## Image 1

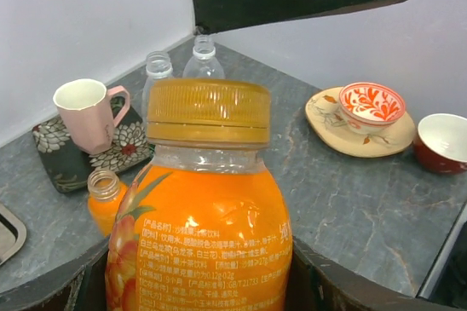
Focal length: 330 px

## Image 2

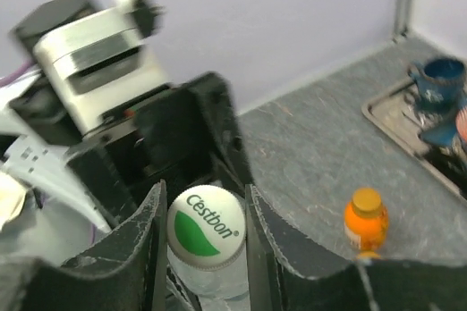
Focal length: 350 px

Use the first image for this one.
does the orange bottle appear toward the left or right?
left
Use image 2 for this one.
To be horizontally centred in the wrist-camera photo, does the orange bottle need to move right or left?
left
